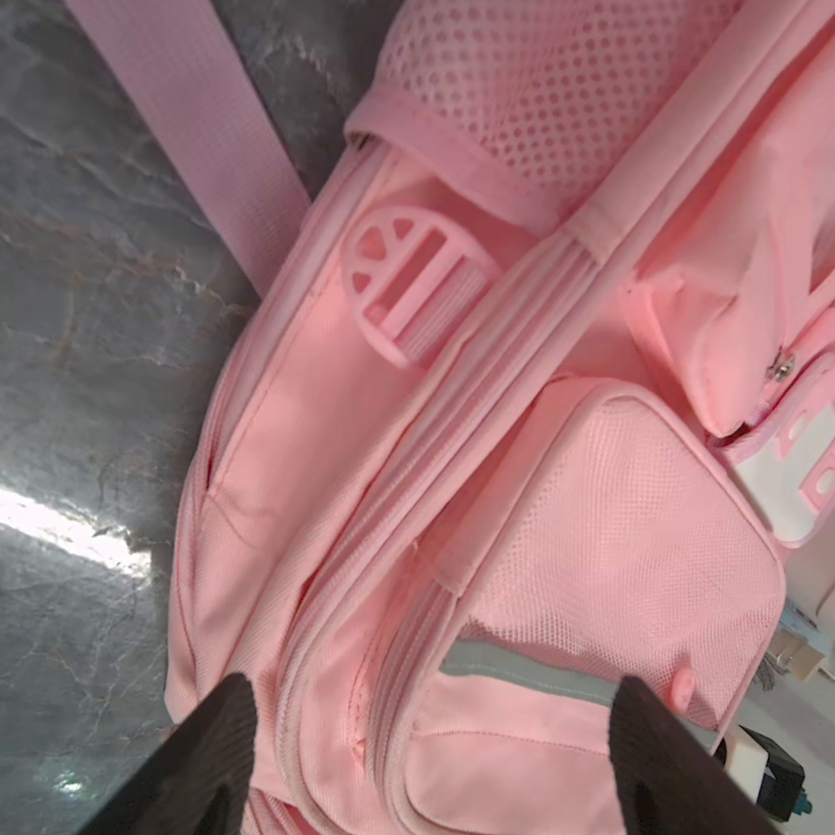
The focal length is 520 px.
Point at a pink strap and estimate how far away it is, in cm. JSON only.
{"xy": [183, 100], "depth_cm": 12.0}
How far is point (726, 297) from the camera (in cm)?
13.5
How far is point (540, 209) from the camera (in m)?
0.118
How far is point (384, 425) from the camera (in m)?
0.124
